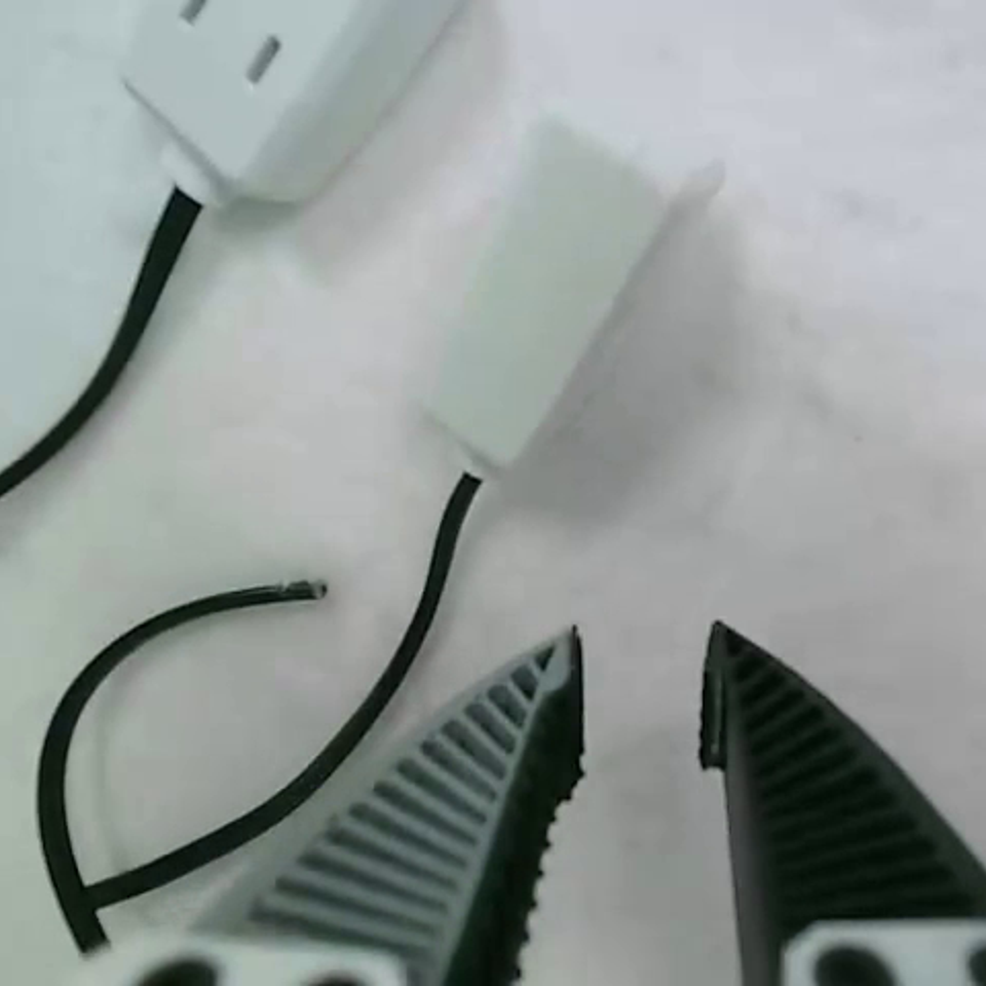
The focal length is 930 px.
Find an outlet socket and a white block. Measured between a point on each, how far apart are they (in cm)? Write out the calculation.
Outlet socket: at (288, 81), depth ≈ 13.7 cm
White block: at (545, 290), depth ≈ 13.4 cm
Gap in the image plane ≈ 4.9 cm
Depth gap = 13.7 - 13.4 = 0.3 cm
Distance = √(gap in the image plane² + depth gap²) = √(4.9² + 0.3²) = 4.9 cm
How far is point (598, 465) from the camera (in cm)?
15.0
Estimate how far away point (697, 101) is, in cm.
13.6
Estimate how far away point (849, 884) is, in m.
0.09
